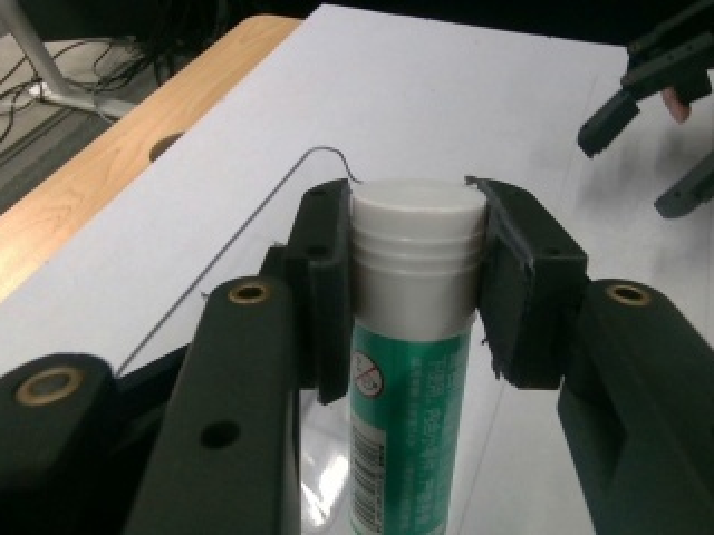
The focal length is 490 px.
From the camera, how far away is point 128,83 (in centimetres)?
169.5

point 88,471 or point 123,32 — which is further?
point 123,32

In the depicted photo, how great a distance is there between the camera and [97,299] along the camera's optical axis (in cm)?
30.9

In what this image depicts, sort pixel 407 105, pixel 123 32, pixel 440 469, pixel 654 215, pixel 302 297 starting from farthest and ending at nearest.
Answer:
1. pixel 123 32
2. pixel 407 105
3. pixel 654 215
4. pixel 440 469
5. pixel 302 297

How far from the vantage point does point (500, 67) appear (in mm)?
438

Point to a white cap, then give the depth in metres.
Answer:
(418, 239), 0.085 metres

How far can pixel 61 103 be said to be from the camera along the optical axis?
1625mm

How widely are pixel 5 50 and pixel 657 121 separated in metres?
2.34

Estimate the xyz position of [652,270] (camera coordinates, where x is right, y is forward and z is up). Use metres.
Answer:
(0.177, 0.280, -0.002)

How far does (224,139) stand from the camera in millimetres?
408

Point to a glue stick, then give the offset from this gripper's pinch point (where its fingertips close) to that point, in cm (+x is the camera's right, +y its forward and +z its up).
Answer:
[404,413], offset (0.0, -1.2, -3.4)

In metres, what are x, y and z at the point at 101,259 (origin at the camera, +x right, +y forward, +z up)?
(-0.170, 0.330, 0.005)

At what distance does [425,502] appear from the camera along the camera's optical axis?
0.10 meters

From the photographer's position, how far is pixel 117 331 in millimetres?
293

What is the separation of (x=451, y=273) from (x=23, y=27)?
5.987 feet

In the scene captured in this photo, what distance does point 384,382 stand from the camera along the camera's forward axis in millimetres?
95

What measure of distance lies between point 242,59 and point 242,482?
55.1cm

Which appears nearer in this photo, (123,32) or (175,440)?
(175,440)

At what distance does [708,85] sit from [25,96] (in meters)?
1.98
